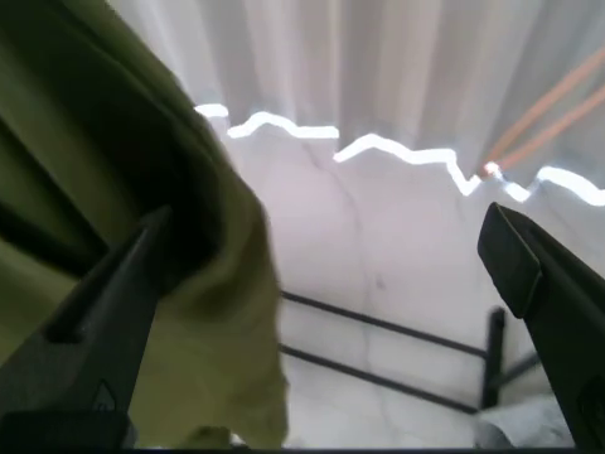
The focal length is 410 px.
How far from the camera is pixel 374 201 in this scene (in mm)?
1282

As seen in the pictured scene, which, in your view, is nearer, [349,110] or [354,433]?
[354,433]

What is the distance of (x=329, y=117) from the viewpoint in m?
1.361

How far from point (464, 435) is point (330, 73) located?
1.014 meters

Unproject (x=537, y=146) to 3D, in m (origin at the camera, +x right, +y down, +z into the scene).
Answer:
(0.647, -0.220, 1.119)

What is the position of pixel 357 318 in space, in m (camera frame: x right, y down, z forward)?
(0.145, 0.242, 1.082)

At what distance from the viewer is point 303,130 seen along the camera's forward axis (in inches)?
57.02

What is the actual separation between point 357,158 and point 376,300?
51.2cm

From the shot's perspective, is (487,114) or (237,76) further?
(237,76)

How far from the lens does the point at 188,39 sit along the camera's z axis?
1.274m

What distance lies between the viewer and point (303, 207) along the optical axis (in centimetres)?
129.3

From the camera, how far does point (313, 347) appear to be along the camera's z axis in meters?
1.055

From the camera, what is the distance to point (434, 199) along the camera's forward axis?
126.6cm

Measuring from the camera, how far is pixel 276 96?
139.0 centimetres

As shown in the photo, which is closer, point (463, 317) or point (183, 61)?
point (463, 317)

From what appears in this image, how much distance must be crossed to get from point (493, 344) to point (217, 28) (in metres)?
1.157

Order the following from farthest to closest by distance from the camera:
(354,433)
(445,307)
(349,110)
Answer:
(349,110), (445,307), (354,433)

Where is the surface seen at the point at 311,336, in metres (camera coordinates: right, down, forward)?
(0.024, 0.287, 1.070)

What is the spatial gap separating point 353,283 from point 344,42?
65.3cm

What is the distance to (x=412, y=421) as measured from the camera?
3.107ft

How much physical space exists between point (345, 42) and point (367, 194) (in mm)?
455

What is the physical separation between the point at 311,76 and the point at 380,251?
573 mm

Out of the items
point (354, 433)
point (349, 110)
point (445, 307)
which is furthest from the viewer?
point (349, 110)
